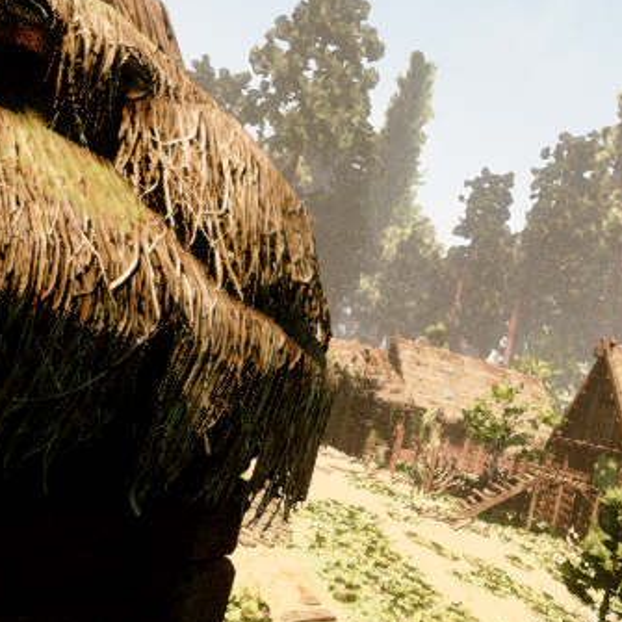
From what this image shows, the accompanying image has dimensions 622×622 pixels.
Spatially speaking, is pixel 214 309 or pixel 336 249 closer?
pixel 214 309

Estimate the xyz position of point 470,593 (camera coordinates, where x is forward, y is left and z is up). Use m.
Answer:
(14.09, -3.77, -6.70)

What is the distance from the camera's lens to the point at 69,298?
1.39 meters

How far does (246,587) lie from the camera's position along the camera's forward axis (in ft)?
30.7

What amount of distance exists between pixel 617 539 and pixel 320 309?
40.1ft

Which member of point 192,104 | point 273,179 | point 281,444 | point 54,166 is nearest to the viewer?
point 54,166

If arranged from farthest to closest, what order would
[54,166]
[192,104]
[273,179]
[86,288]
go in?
[273,179]
[192,104]
[54,166]
[86,288]

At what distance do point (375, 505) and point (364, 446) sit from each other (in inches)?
414

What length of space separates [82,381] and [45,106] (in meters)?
0.90

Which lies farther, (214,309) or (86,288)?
(214,309)

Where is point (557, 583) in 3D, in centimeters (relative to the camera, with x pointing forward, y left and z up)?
(1754, -725, -805)

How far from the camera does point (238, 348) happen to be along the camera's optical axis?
1.99 m

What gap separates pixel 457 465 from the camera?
36419 millimetres

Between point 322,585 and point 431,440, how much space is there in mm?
16086

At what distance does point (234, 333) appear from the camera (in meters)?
1.96

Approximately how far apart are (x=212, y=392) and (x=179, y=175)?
704mm

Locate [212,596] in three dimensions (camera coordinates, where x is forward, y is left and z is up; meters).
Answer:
(2.55, 0.43, -1.24)

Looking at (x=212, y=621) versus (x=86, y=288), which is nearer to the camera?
(x=86, y=288)

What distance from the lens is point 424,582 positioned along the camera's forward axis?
13651 millimetres

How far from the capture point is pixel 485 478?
2877cm

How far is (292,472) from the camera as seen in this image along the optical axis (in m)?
2.69

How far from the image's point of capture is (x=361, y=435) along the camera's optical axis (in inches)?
1250

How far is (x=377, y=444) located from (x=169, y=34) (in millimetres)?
29112
